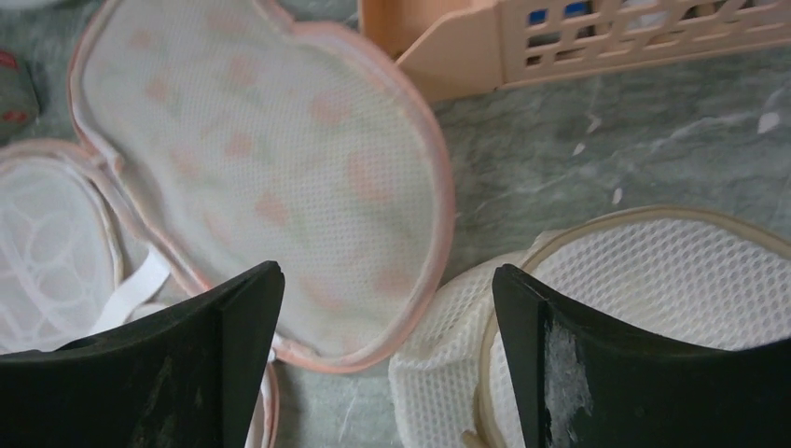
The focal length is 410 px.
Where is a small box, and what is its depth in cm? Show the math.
Pixel: (12, 123)
Endpoints: (19, 59), (19, 129)
Apparent size = 129 - 59 = 70 px
Actual size ≈ 5.6 cm
Depth = focal length * actual size / apparent size = 410 * 5.6 / 70 = 32.8 cm
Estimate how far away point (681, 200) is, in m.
0.203
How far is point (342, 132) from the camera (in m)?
0.202
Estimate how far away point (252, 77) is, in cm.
24.0
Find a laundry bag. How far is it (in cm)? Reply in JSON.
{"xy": [259, 154], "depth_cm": 22.0}
